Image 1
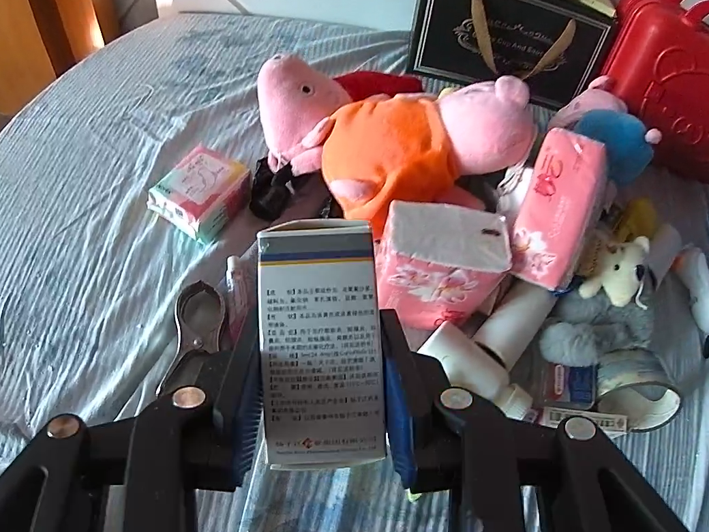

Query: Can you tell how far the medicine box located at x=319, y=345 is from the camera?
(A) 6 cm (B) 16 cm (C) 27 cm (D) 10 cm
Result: D
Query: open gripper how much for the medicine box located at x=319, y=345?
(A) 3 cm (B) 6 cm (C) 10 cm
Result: A
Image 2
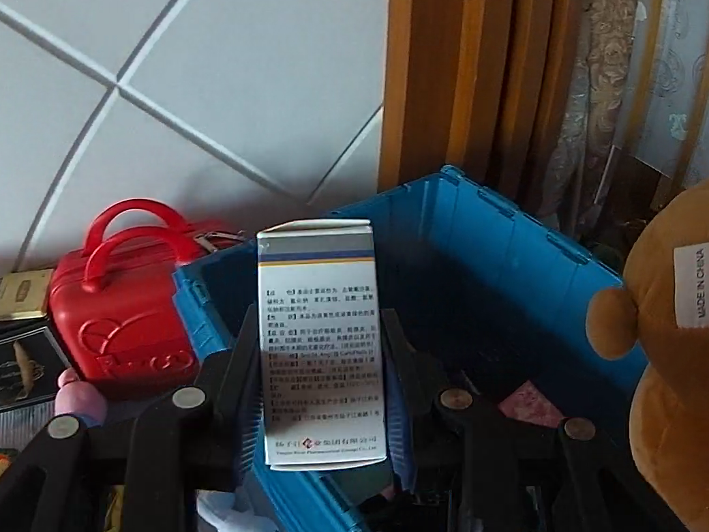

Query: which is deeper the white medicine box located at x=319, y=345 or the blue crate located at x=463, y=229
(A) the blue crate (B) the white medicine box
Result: A
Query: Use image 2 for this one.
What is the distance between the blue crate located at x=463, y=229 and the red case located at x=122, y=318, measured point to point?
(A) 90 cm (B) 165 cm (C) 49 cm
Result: C
